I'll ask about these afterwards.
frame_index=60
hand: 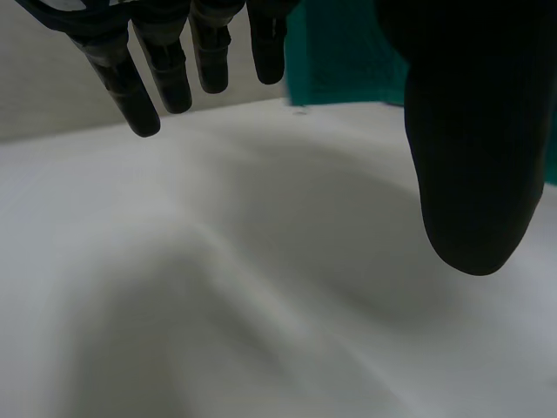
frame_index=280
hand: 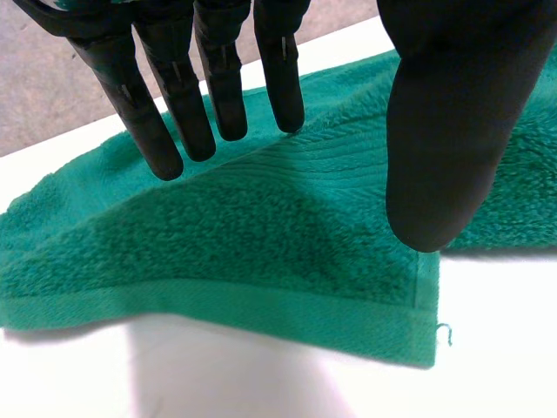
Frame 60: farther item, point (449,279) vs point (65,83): point (65,83)
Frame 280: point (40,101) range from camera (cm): 52
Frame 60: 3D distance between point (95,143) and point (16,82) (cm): 15
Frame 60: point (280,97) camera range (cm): 80
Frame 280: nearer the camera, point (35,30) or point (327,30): point (35,30)
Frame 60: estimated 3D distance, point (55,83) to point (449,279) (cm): 62
